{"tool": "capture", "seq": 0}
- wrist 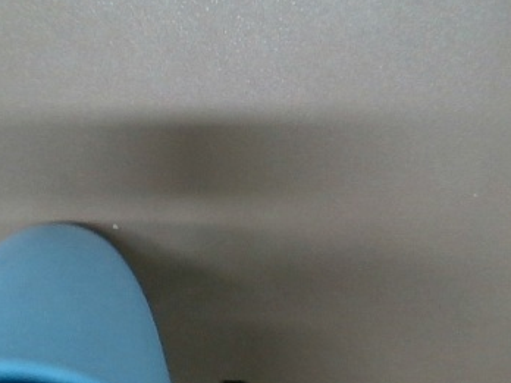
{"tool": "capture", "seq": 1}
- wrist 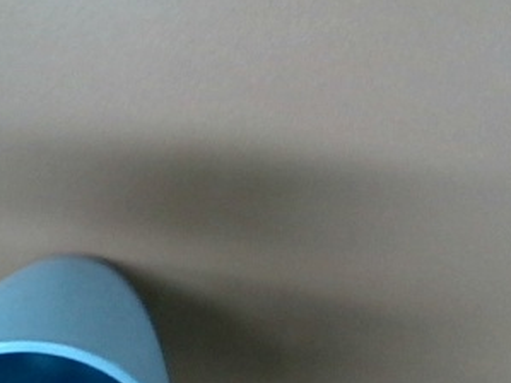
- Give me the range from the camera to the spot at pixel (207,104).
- 24.5 centimeters
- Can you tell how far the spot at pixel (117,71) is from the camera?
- 23.7 centimeters
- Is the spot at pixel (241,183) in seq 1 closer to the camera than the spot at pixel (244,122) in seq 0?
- No
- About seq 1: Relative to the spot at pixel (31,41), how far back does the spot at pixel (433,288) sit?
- 4.7 centimeters
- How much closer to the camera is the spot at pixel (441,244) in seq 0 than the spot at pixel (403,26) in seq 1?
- 3.7 centimeters
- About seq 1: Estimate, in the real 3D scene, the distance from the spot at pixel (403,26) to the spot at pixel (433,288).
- 10.6 centimeters
